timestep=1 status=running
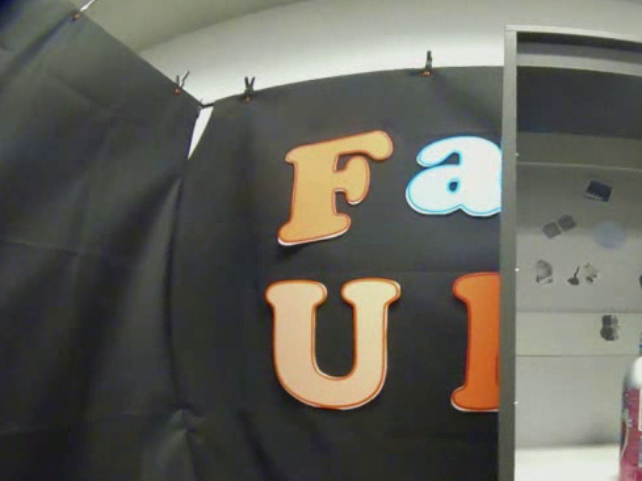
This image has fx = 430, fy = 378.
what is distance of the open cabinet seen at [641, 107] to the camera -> 45.9 cm
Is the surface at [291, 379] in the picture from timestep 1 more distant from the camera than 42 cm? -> Yes
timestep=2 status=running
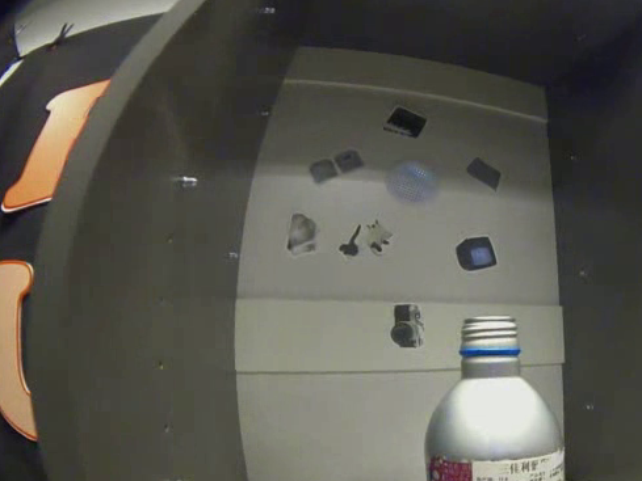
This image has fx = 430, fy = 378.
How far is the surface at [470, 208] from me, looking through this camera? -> 44.3 cm
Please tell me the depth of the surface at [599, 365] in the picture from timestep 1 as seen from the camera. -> 49.7 cm
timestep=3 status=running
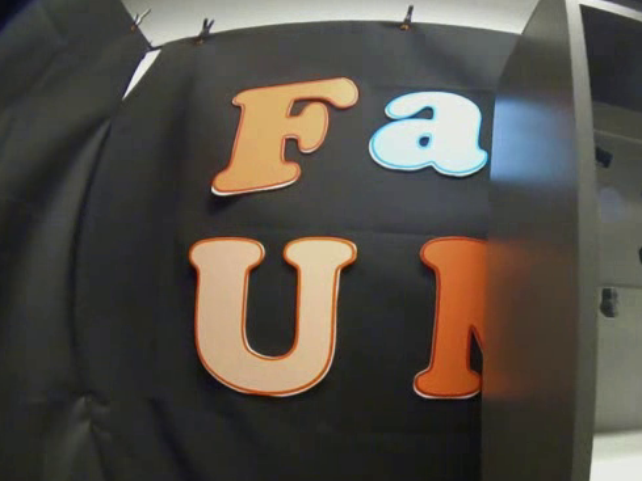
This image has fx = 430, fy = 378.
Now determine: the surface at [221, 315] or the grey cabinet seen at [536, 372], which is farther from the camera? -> The surface at [221, 315]
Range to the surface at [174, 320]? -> 77.1 cm
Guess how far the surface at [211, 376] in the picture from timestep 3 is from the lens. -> 72.6 cm
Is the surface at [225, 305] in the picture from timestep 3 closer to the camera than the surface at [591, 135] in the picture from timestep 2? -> No
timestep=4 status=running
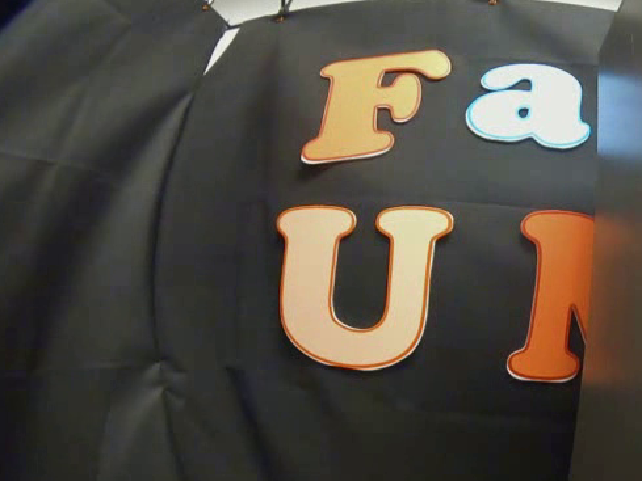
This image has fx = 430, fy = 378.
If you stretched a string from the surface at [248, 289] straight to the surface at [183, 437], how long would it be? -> 36.2 cm
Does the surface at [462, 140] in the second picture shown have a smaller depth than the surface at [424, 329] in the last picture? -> Yes
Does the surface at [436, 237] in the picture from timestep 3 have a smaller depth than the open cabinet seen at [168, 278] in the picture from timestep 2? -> No
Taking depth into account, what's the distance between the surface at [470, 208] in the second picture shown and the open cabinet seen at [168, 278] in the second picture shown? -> 34.4 cm
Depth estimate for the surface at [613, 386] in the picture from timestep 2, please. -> 29.0 cm
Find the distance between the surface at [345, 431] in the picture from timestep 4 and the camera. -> 64.2 cm
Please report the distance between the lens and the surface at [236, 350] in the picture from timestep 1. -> 98.5 cm
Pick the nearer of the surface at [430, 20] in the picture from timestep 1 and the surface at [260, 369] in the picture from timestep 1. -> The surface at [260, 369] in the picture from timestep 1
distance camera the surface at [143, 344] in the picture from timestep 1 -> 96.0 cm
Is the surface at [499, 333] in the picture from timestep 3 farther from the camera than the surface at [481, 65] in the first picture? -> No
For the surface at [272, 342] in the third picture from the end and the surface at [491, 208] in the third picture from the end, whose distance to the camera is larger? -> The surface at [491, 208] in the third picture from the end
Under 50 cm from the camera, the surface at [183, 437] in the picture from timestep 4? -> No
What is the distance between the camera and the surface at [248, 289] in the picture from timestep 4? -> 79.2 cm
